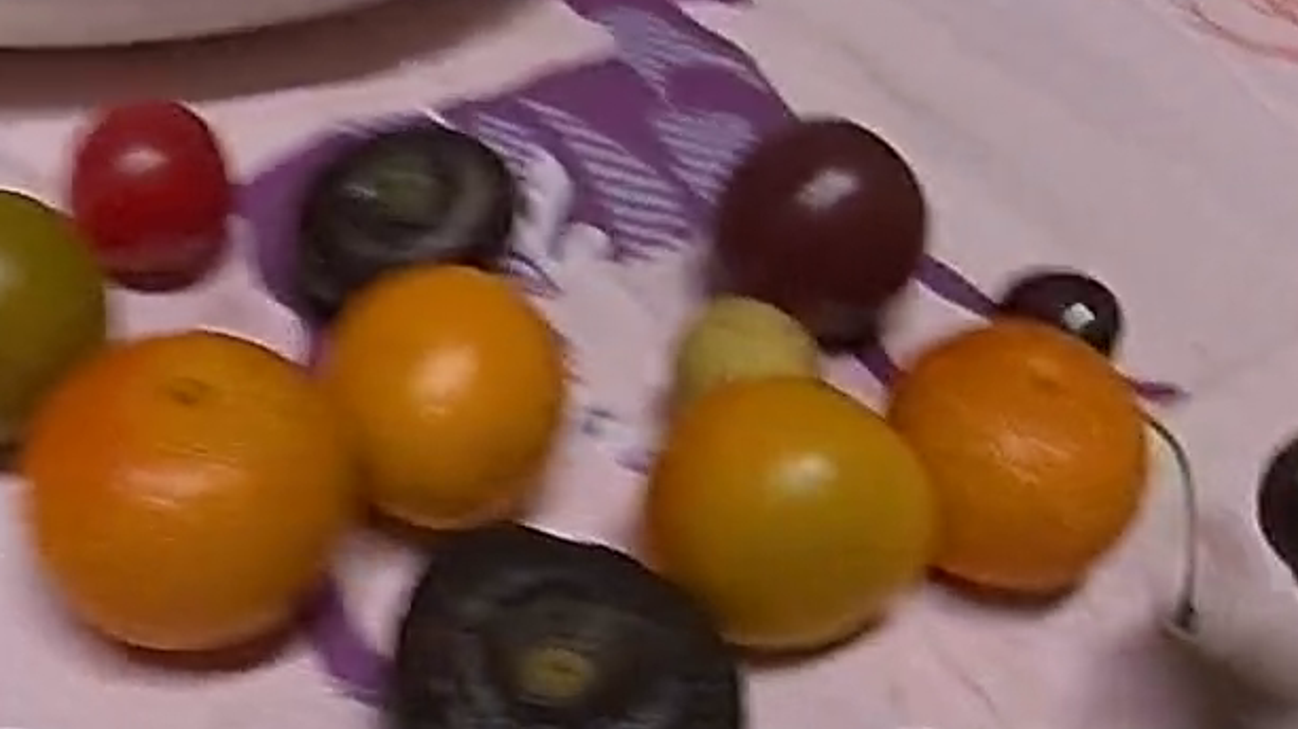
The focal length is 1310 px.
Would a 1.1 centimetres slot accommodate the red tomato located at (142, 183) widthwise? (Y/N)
N
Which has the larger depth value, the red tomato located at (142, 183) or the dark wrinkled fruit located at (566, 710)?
The red tomato
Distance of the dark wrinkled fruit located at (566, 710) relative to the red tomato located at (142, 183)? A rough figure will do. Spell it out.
Eleven centimetres
